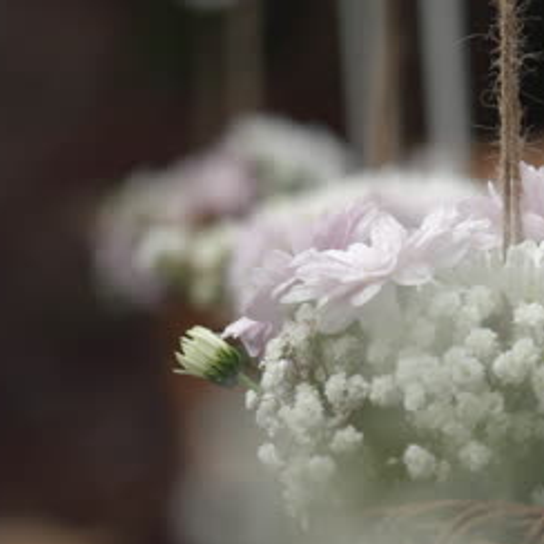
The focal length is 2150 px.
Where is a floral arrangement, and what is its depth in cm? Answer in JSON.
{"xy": [455, 353], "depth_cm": 64.1}
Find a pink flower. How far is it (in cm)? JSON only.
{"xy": [380, 264], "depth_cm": 64.9}
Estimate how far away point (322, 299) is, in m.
0.650
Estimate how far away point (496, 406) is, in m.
0.640
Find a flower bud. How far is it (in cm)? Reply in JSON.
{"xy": [208, 357], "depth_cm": 68.3}
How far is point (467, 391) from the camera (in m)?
0.641
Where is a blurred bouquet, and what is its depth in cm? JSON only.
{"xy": [204, 210], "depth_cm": 129.1}
